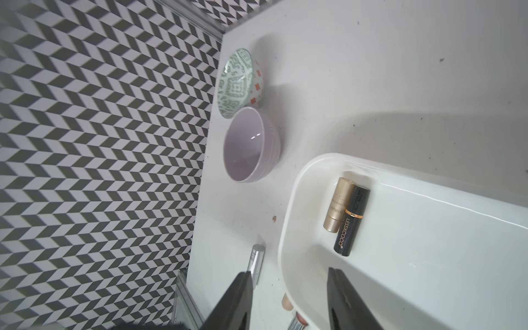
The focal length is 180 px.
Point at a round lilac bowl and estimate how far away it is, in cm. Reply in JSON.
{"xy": [252, 142], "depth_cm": 34.1}
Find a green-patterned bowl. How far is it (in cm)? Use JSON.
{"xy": [241, 84], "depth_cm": 37.8}
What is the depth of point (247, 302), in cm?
8.9
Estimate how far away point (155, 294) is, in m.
0.580
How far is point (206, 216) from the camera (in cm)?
48.4
